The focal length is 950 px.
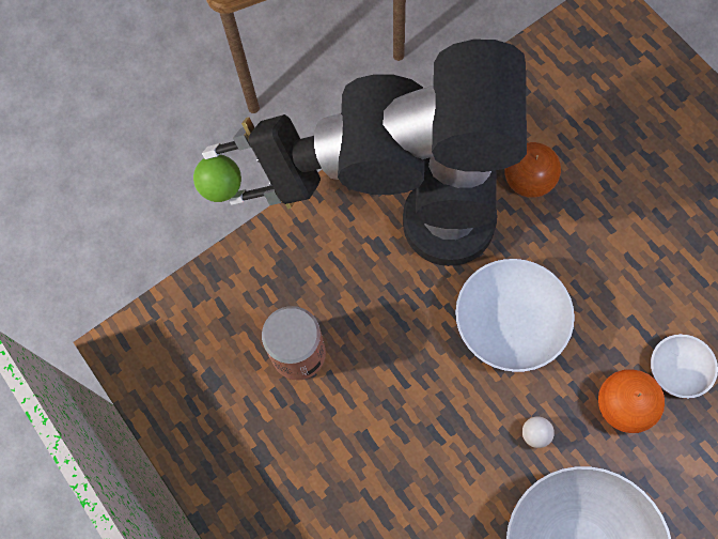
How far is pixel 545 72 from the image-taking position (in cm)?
141.5

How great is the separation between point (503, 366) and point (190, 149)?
1276 mm

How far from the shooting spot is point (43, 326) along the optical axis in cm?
217.0

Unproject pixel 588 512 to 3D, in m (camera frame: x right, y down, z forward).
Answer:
(0.287, 0.305, 1.213)

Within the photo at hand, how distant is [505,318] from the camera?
1.296 meters

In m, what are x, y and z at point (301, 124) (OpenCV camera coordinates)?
(-0.139, -0.351, 2.310)

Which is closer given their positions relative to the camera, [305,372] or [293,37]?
[305,372]

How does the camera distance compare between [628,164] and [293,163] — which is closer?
[293,163]

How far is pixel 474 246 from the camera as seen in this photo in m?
1.297

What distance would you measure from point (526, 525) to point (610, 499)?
11.0cm

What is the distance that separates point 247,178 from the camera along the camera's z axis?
7.449 feet

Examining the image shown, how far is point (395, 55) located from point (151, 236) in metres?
0.738

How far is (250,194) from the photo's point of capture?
121.4 centimetres

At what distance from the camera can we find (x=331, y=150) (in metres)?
1.092

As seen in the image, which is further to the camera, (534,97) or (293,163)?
(534,97)

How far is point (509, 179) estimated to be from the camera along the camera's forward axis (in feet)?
4.328

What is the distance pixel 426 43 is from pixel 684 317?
1.269 metres

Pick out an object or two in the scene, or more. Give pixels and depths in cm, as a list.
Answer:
- ball [537,432]: 121.3 cm
- bowl [515,314]: 129.7 cm
- can [294,342]: 118.5 cm
